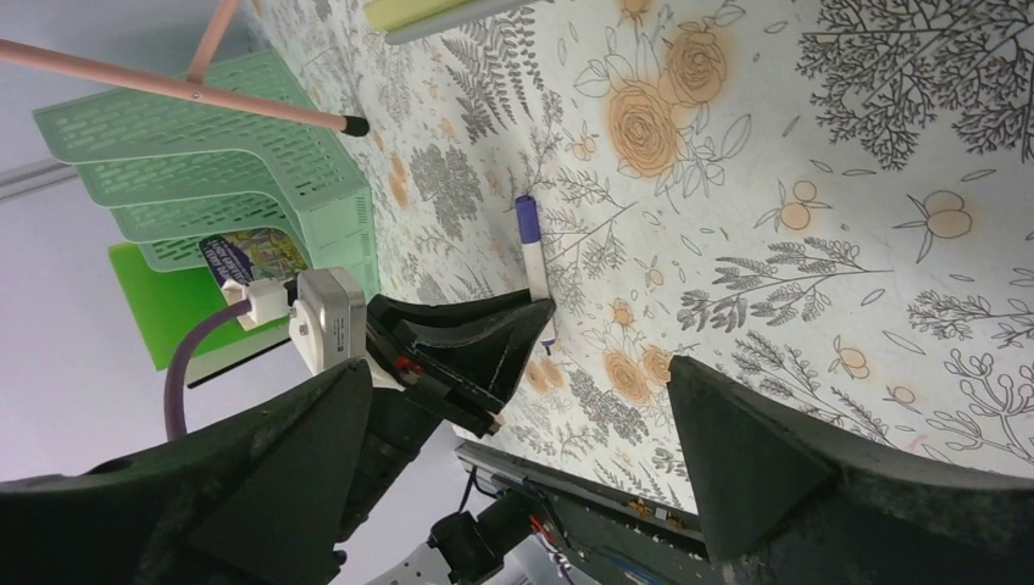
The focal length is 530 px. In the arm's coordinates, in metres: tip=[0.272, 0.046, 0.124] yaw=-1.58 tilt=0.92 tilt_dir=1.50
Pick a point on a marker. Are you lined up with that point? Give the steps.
Marker: at (526, 206)
Spot straight below the gripper: (775, 203)
Error right in the picture ~ -0.147 m
Error up in the picture ~ -0.087 m
Picture right, in the arm's axes = (cos(yaw), sin(yaw)) = (cos(-1.58), sin(-1.58)) = (-0.009, -1.000)
Picture up, in the arm's axes = (-sin(yaw), cos(yaw)) = (1.000, -0.009)
Move = error right * picture right + error up * picture up = -0.147 * (-0.009, -1.000) + (-0.087) * (1.000, -0.009) = (-0.086, 0.148) m
Target = tip + move = (0.272, 0.046) + (-0.086, 0.148) = (0.186, 0.194) m
Length of the move = sqrt((-0.086)**2 + 0.148**2) = 0.171 m
Lined up (within 0.02 m)? 0.171 >= 0.02, so no
